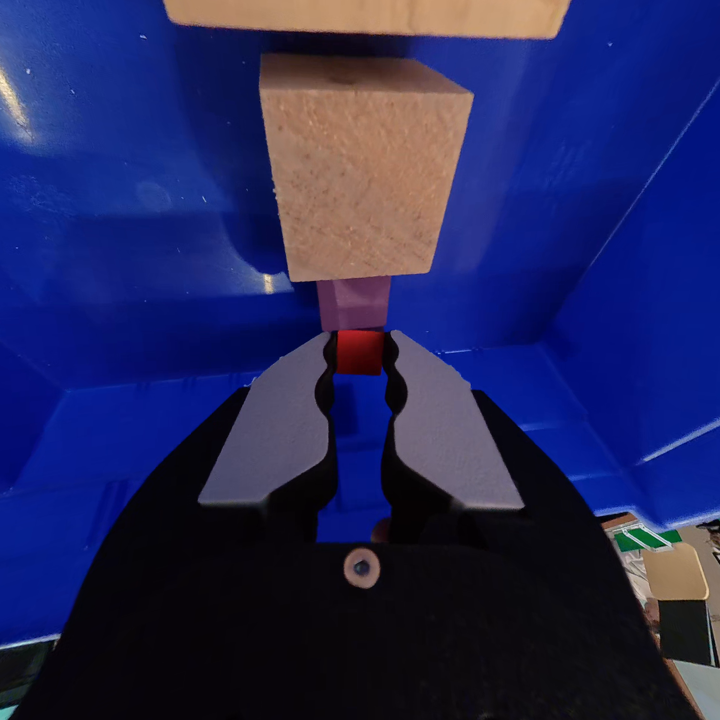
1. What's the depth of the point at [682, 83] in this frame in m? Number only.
0.092
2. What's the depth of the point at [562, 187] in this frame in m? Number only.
0.112
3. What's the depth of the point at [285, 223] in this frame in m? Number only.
0.067
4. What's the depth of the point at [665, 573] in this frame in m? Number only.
1.587
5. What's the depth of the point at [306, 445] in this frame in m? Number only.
0.074
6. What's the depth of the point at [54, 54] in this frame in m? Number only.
0.070
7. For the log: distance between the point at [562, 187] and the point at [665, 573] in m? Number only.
2.434
